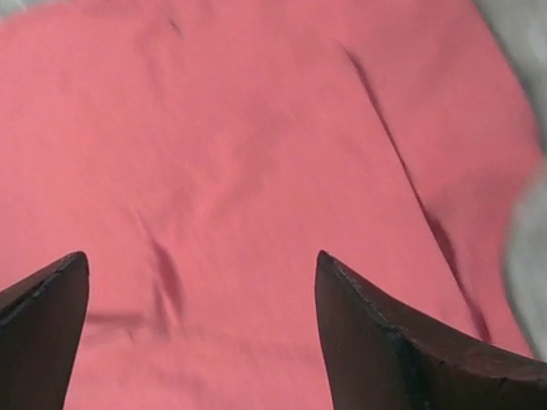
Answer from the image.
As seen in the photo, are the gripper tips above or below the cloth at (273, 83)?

below

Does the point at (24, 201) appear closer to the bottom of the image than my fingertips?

no

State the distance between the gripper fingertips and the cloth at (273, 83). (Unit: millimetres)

204

